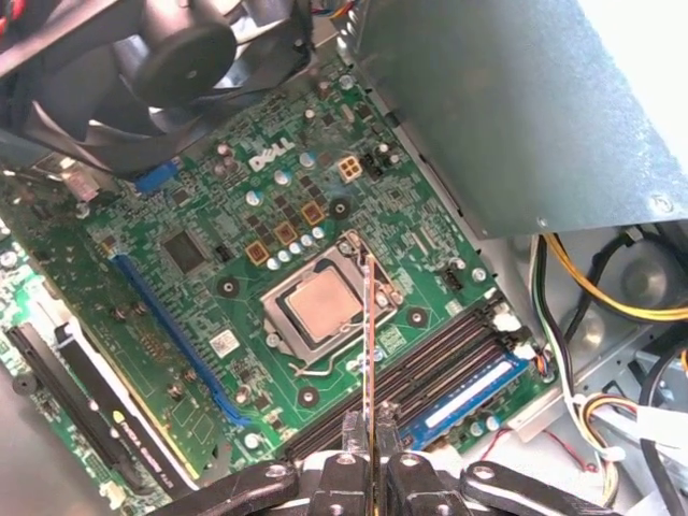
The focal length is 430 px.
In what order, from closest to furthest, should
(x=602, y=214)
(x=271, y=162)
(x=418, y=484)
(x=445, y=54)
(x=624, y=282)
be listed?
(x=418, y=484) < (x=602, y=214) < (x=445, y=54) < (x=271, y=162) < (x=624, y=282)

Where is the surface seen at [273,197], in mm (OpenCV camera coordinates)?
(-39, -37, 239)

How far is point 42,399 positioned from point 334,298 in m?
0.17

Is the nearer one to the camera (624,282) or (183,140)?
(183,140)

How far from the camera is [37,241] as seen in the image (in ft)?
0.55

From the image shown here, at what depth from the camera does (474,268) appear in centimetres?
24.8

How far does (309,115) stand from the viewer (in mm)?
229

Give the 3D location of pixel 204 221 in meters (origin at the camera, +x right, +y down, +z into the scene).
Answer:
(-0.076, -0.023, 0.236)

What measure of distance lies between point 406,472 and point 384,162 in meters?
0.18

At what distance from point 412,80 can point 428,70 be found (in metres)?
0.02

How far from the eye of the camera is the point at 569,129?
133mm

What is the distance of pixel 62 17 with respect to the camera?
9.0 cm

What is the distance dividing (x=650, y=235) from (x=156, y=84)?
0.29m

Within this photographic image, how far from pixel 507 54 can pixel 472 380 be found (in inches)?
6.61

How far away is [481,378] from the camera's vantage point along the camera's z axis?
0.23 m

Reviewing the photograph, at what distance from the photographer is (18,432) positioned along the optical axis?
0.720ft

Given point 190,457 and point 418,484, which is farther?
point 190,457

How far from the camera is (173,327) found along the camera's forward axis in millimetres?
228

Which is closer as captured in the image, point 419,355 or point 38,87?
point 38,87

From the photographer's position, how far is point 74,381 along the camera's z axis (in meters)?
0.23

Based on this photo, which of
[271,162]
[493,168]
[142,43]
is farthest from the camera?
[271,162]

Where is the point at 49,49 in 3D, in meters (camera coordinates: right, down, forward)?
(-0.064, -0.047, 0.092)

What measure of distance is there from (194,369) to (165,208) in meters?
0.09
